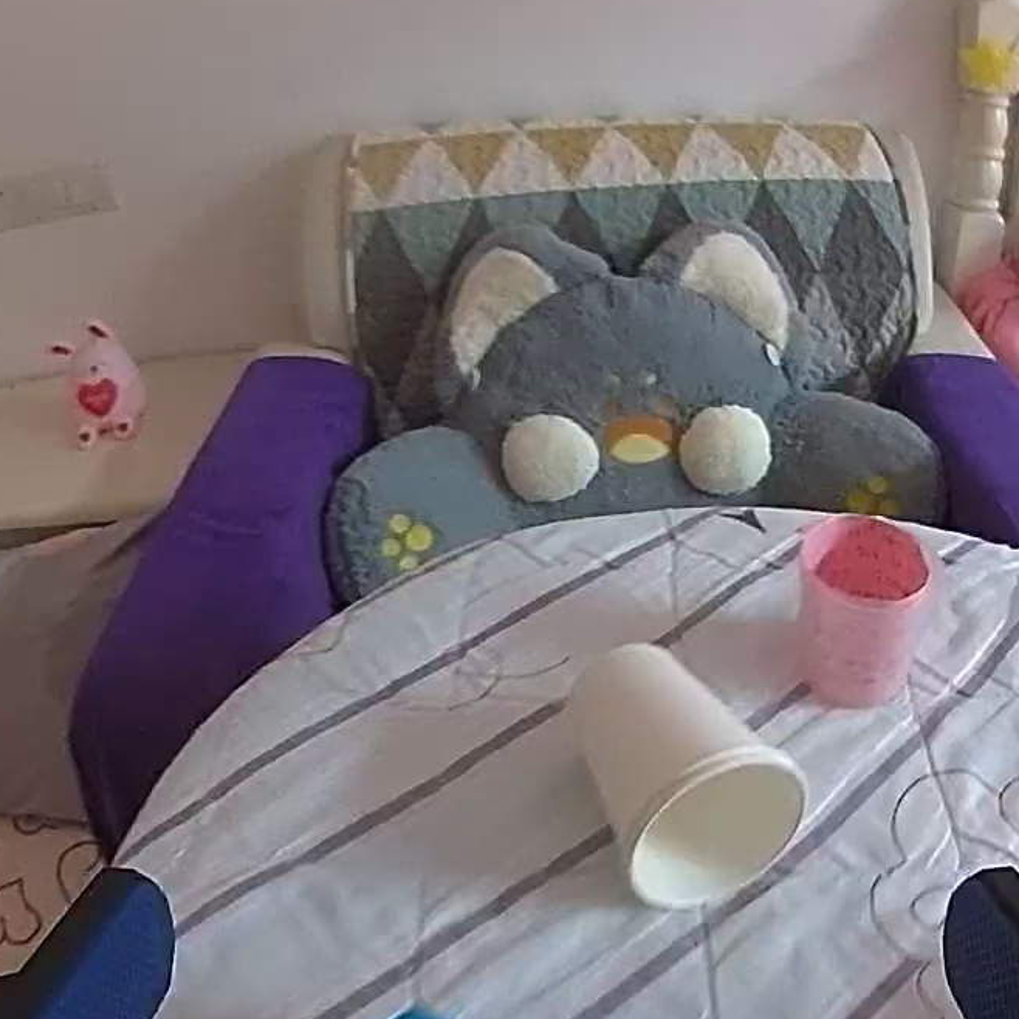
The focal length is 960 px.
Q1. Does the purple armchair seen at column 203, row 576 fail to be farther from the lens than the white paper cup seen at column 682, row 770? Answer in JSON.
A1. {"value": "no"}

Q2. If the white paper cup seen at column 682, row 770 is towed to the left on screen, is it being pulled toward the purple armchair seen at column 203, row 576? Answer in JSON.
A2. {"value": "yes"}

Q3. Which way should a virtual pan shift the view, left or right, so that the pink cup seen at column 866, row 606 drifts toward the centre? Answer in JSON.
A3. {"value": "right"}

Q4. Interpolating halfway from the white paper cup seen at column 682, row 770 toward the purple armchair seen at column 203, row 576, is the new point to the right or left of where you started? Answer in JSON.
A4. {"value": "left"}

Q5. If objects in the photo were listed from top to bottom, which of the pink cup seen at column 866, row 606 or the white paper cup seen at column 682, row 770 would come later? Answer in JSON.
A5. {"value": "the white paper cup"}

